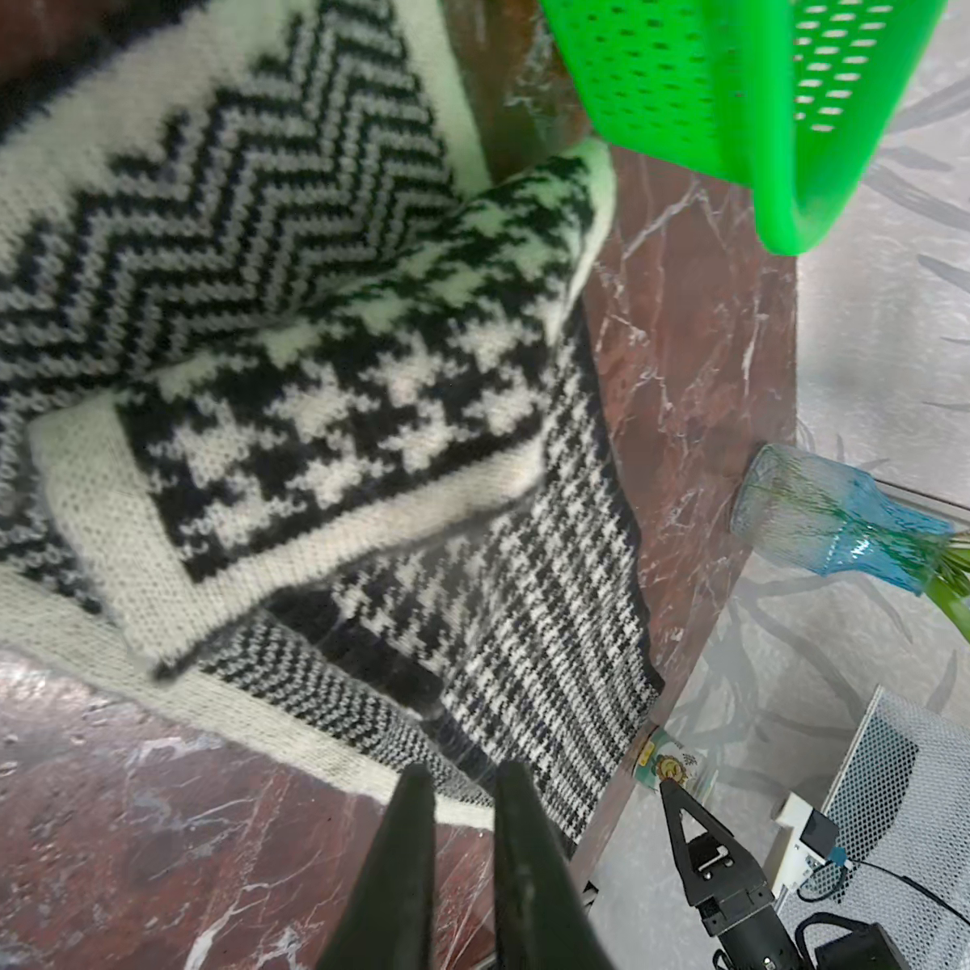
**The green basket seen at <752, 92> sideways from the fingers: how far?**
From here, 7.5 cm right.

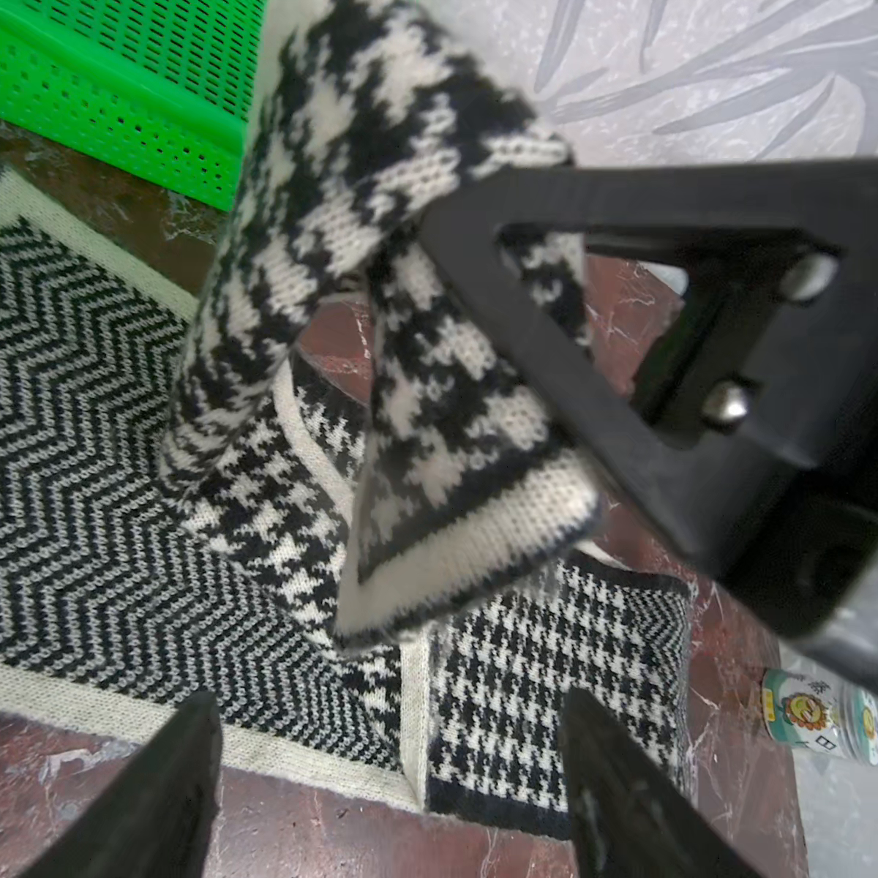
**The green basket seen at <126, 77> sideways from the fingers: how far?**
From here, 10.0 cm left.

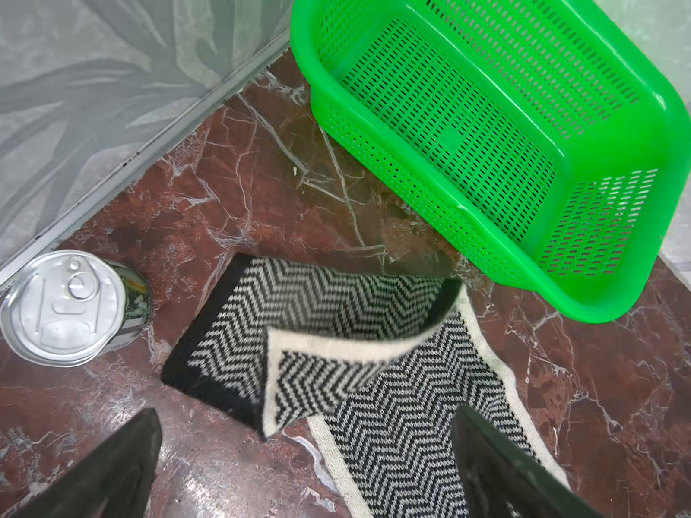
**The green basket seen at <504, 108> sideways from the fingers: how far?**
From here, 25.1 cm right.

